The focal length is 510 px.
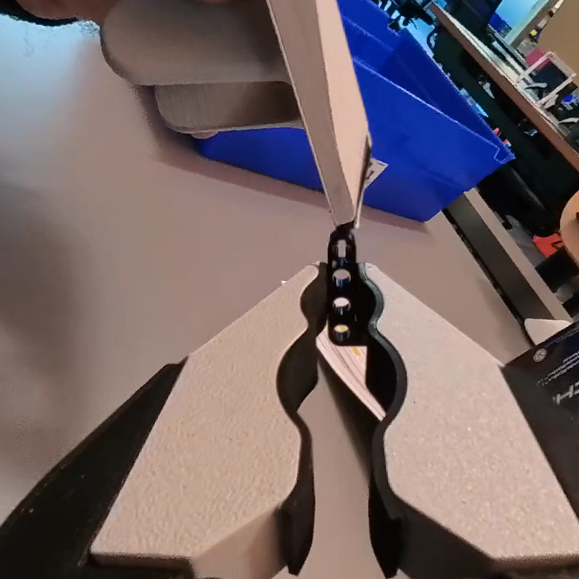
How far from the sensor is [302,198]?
1.278 ft

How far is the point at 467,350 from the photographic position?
3.74 inches

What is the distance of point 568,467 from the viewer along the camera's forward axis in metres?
0.070

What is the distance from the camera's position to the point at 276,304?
0.112 m

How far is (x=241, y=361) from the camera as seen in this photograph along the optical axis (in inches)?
3.77

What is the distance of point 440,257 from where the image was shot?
48.1 centimetres

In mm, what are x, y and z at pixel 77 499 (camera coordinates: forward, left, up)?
(72, 28, -29)

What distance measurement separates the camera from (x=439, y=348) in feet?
0.315

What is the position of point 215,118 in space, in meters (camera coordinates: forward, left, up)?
(0.160, 0.020, 0.051)

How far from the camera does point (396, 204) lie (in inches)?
18.44

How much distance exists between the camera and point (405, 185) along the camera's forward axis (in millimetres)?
446
